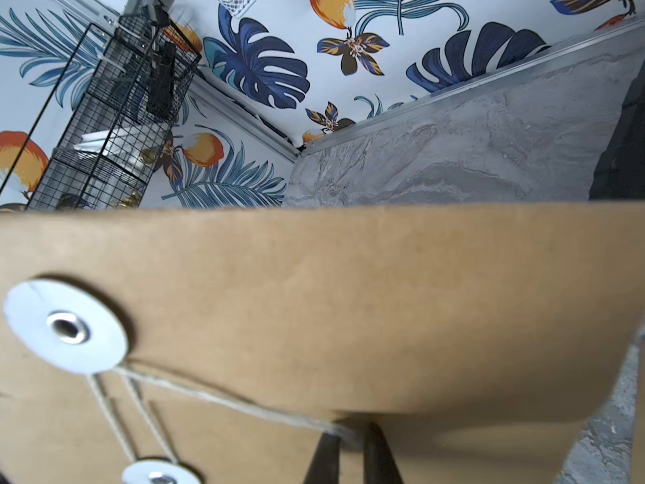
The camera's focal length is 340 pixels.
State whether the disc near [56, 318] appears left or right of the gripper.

Left

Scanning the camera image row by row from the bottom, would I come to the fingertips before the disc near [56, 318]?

Yes

